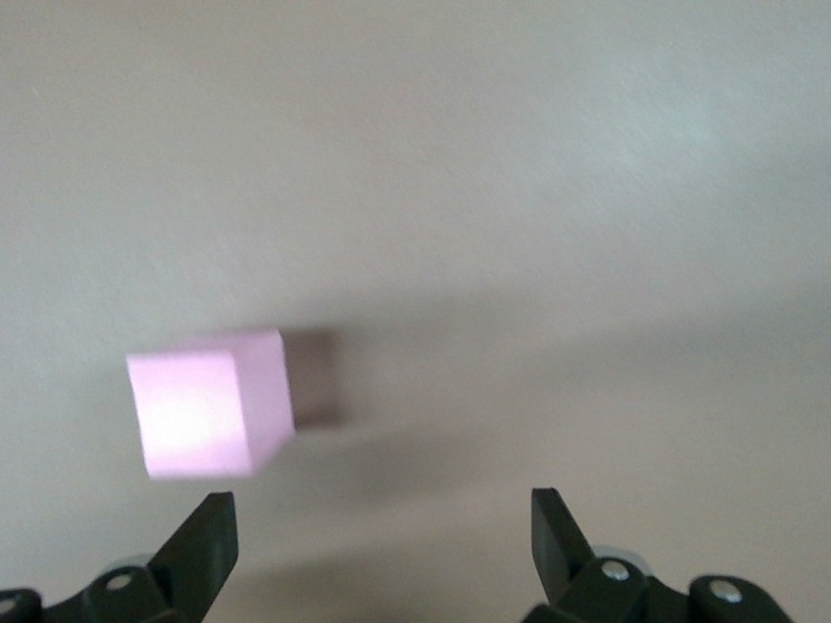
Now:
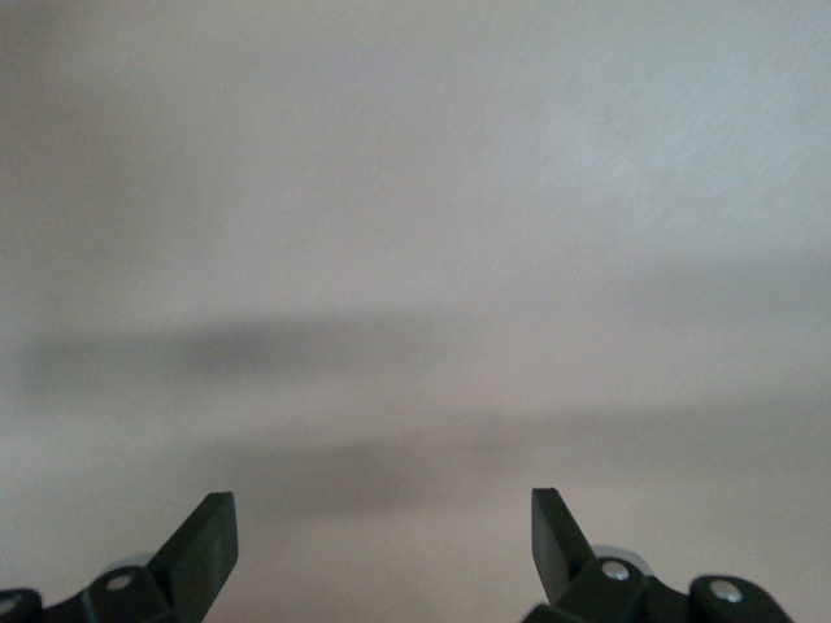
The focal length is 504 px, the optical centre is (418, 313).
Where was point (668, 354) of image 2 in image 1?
[496, 518]
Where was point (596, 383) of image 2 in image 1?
[446, 545]
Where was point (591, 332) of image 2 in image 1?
[433, 508]
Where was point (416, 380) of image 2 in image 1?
[311, 558]
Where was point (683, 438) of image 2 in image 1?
[524, 578]
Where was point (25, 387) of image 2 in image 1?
hidden
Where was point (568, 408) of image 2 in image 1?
[429, 566]
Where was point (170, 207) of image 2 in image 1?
[106, 453]
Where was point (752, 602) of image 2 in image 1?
on the gripper
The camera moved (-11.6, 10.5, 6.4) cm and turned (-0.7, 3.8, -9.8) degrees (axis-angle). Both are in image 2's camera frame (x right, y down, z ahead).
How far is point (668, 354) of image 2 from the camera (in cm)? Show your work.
Match in image 1: (496, 518)
Lens distortion: small
Without the rotation = (496, 518) rotated by (0.7, -3.8, 9.8) degrees = (427, 517)
Disparity in x = 427 - 668 = -241 px
Pixels from centre = 427 - 418 = 9 px
Depth = (focal length × move right - pixels from centre × move ahead) / disparity = (504 × (-11.6) - 9 × 6.4) / (-241) = (-5846.4 - 57.6) / (-241) = -5904 / (-241) = 24.5 cm
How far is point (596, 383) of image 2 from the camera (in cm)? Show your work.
Match in image 1: (446, 545)
Lens distortion: small
Without the rotation = (446, 545) rotated by (0.7, -3.8, 9.8) degrees = (373, 536)
Disparity in x = 373 - 596 = -223 px
Pixels from centre = 373 - 418 = -45 px
Depth = (focal length × move right - pixels from centre × move ahead) / disparity = (504 × (-11.6) - (-45) × 6.4) / (-223) = (-5846.4 - (-288)) / (-223) = -5558.4 / (-223) = 24.9 cm
